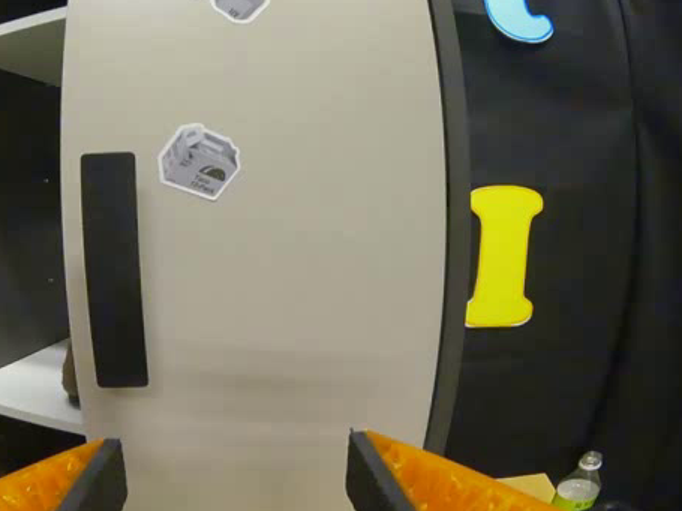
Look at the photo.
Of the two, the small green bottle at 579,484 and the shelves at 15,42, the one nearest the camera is the shelves.
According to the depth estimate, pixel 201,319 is 31.4 cm from the camera.
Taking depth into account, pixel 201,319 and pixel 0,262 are 38.8 cm apart.
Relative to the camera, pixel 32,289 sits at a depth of 57.0 cm.
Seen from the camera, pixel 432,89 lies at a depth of 30.1 cm.
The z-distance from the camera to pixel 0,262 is 50.2 cm.
